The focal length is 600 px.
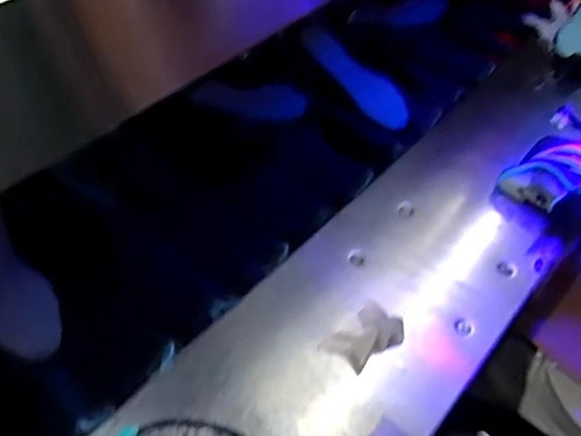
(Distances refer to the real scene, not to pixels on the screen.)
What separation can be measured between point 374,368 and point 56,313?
345 millimetres

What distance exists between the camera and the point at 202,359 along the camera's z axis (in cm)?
61.9

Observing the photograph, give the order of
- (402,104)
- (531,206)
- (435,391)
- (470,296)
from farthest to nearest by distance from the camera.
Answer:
(402,104), (531,206), (470,296), (435,391)

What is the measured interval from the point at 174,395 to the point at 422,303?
29.1cm

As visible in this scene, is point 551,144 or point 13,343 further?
point 551,144

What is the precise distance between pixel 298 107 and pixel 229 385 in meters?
0.424

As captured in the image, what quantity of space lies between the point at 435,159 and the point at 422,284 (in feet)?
0.788

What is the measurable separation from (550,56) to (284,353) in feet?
2.515

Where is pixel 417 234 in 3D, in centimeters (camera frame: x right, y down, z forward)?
(16.3, 2.2, 77.3)

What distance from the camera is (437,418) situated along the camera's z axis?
0.594 m

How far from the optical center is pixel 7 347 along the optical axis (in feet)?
2.036

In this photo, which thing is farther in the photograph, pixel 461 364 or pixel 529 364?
pixel 529 364

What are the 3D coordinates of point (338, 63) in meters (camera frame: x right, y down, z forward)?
(0.078, -0.253, 0.981)

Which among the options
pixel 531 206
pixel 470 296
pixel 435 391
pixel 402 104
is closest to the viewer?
pixel 435 391

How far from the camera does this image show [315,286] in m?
0.691

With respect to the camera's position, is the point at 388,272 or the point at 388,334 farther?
the point at 388,272

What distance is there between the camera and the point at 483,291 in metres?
0.705

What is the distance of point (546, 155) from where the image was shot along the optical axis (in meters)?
0.800

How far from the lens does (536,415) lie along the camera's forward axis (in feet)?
2.823

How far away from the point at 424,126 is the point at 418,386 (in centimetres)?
51.9

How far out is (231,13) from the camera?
3.389 feet

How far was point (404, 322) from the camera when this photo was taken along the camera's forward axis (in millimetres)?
658

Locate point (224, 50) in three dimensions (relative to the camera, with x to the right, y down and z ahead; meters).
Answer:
(-0.115, -0.294, 1.051)
